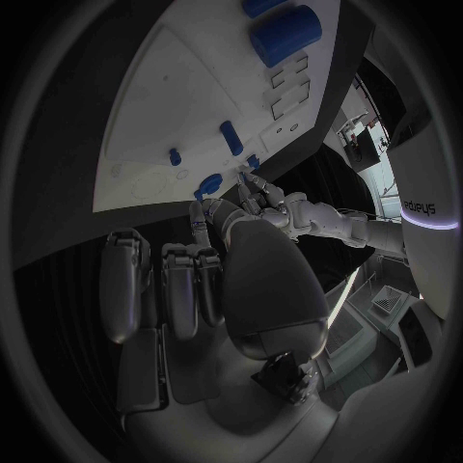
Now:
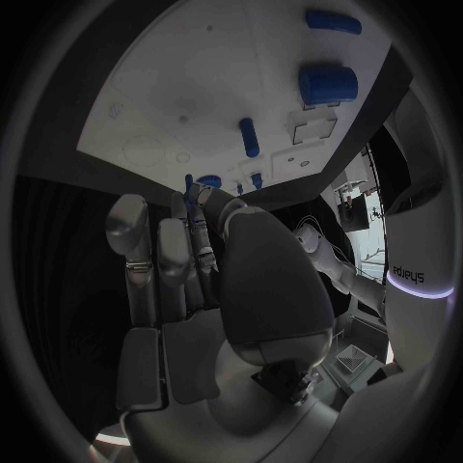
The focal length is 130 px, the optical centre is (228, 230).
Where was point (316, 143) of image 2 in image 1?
[298, 107]
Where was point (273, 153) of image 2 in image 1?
[260, 133]
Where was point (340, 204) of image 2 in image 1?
[346, 145]
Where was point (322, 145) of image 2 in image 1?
[305, 105]
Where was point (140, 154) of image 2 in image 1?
[146, 189]
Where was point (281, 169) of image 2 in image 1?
[273, 141]
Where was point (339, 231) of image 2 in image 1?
[350, 173]
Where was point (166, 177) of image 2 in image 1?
[173, 195]
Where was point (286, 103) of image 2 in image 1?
[256, 89]
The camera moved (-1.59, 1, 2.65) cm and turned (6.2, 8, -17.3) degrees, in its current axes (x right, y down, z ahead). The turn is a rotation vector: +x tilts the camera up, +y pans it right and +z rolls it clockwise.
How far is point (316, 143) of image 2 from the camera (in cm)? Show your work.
In image 1: (298, 107)
Lens distortion: too large to triangulate
Depth ≈ 19.5 cm
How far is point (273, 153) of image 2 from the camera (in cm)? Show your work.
In image 1: (260, 133)
Lens distortion: too large to triangulate
Depth ≈ 22.5 cm
